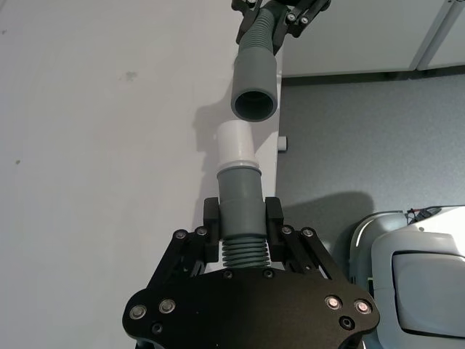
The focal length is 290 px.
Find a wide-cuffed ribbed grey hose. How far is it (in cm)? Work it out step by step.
Position in the image: (254, 97)
Edges: (236, 58), (275, 62)
Size in the image = √((275 − 236)² + (62 − 58)²) = 39 px
Physical size ≈ 2.9 cm
Depth = focal length × physical size / size in the image = 290 × 2.9 / 39 = 21.6 cm
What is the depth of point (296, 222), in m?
1.013
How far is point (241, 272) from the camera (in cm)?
12.2
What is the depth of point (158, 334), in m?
0.099
